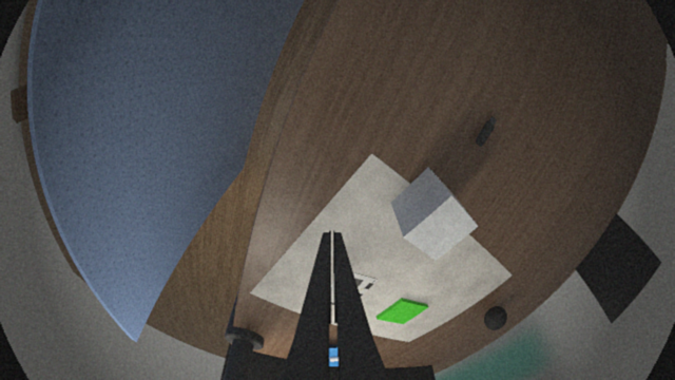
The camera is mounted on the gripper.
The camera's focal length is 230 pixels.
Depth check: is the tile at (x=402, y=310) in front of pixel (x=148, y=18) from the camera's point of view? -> no
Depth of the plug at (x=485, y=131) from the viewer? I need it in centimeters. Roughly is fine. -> It's about 18 cm away.
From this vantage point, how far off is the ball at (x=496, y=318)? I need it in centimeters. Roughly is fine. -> Roughly 34 cm from the viewpoint.
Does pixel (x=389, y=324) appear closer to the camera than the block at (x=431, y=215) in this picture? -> no
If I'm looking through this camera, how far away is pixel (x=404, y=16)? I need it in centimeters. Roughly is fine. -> Pixel (x=404, y=16) sits about 14 cm away.
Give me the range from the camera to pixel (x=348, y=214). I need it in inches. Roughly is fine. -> Depth: 9 in.
